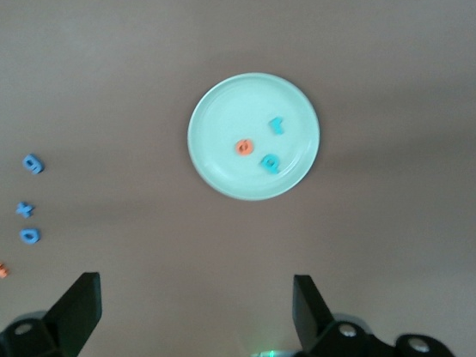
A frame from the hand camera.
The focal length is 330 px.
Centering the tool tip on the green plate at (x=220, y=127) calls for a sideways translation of 1.2 cm right.
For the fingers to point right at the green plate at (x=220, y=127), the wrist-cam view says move up.
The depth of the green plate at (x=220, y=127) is 53.0 cm.
